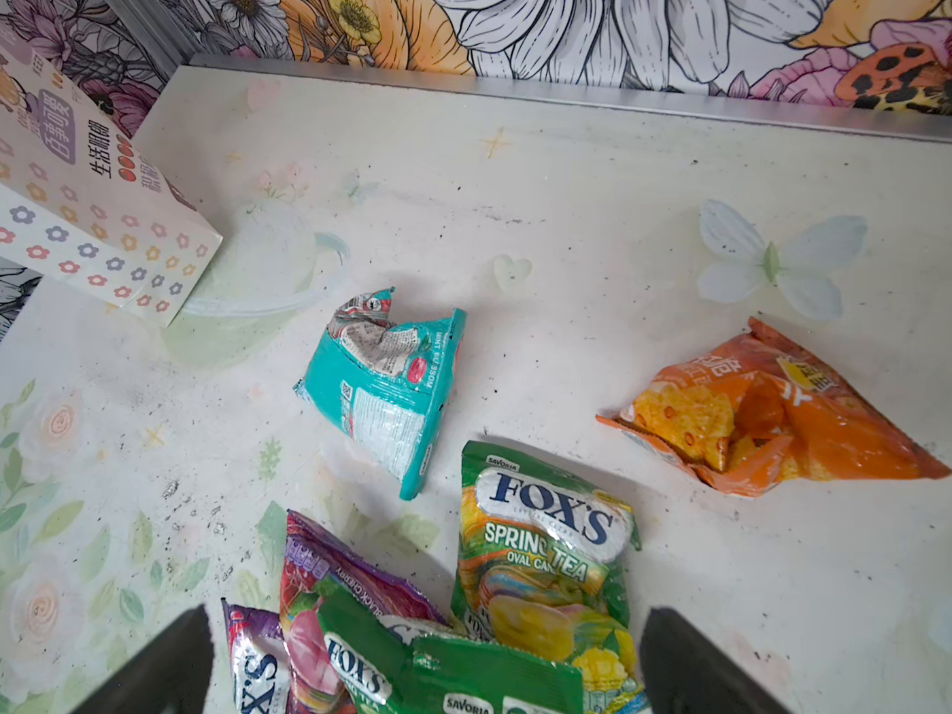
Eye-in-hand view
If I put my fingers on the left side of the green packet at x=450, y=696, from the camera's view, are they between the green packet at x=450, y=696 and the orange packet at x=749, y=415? no
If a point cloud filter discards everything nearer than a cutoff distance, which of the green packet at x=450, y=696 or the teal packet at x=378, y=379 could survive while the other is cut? the teal packet
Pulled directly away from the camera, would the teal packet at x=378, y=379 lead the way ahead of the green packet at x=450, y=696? yes
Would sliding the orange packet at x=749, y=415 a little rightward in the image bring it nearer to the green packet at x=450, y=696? no
